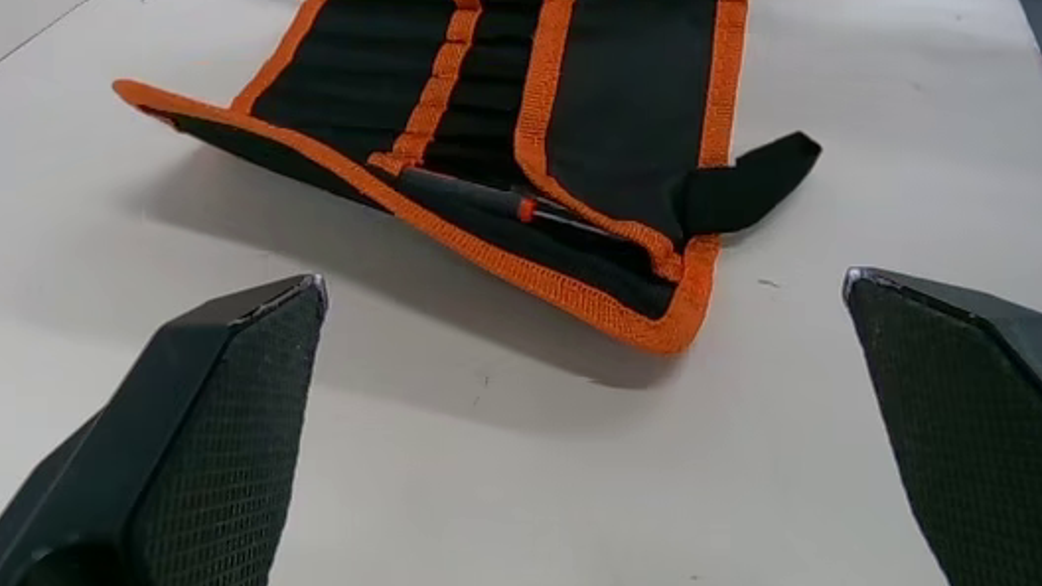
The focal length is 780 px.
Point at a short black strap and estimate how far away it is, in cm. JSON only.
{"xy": [725, 198], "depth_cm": 22.2}
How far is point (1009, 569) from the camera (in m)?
0.070
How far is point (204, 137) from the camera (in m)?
0.223
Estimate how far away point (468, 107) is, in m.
0.254
